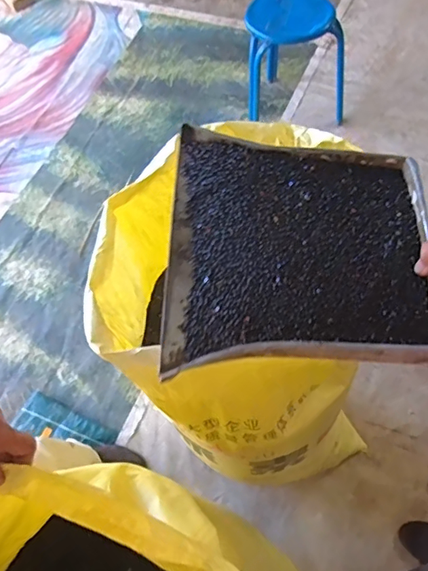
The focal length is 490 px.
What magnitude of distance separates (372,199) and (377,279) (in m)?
0.089

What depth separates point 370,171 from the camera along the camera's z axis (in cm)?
48.5

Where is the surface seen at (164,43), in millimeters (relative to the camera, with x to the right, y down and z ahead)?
(-225, -1106, 2268)

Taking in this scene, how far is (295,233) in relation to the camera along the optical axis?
44.7 cm

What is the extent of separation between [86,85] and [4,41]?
0.559 metres

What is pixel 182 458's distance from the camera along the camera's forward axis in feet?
4.386

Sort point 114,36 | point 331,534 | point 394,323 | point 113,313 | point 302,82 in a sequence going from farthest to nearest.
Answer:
point 114,36 → point 302,82 → point 331,534 → point 113,313 → point 394,323

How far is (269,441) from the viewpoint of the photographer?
2.205 ft

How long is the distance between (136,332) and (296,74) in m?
1.775

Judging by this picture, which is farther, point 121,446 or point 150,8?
point 150,8

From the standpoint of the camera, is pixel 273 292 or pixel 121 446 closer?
pixel 273 292

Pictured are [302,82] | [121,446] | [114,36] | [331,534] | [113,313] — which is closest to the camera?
[113,313]

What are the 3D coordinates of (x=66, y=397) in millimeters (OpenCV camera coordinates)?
(-421, 320, 1432)

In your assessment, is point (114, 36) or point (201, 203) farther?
point (114, 36)

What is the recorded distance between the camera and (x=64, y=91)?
7.078 feet

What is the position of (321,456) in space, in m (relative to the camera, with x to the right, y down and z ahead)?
(0.249, 0.395, 1.128)

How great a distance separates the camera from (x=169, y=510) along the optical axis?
1.918ft

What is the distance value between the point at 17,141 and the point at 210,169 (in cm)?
179.1

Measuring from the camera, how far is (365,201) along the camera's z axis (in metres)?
0.465

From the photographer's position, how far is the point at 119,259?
0.633m

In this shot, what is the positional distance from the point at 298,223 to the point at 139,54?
2.084m

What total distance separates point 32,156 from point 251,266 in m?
1.778

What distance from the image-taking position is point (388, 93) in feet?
6.449
